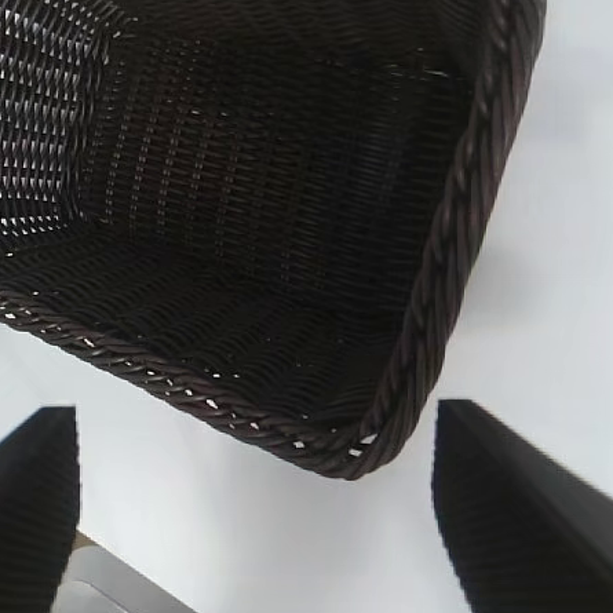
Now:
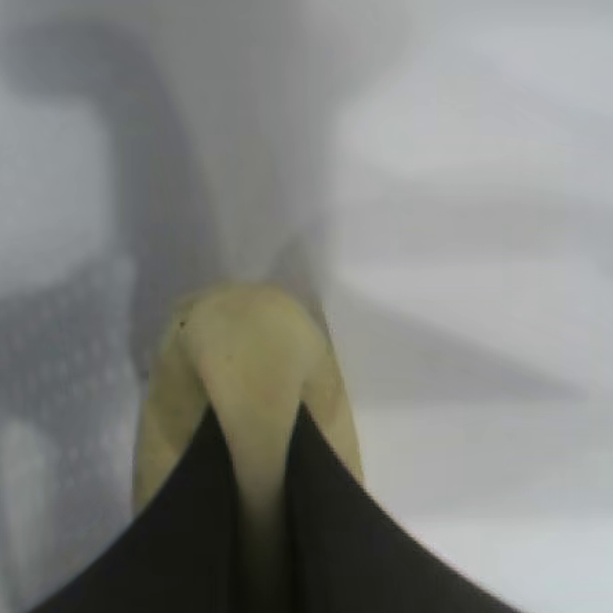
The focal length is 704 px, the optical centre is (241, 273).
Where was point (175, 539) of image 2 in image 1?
on the gripper
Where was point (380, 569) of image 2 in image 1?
on the gripper
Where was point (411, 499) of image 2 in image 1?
out of view
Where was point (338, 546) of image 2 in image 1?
on the gripper
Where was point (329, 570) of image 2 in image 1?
on the gripper
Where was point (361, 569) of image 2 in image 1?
on the gripper
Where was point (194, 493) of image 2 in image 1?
on the gripper
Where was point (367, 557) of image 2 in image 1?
on the gripper
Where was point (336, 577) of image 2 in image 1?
on the gripper
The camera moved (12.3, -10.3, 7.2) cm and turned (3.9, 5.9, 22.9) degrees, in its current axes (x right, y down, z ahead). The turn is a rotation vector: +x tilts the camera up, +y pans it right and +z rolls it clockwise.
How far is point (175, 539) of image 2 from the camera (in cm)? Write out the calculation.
Same point in image 1: it moves with the camera, so can't triangulate
Depth ~ 7.8 cm
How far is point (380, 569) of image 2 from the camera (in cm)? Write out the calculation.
Same point in image 1: it moves with the camera, so can't triangulate
Depth ~ 7.1 cm
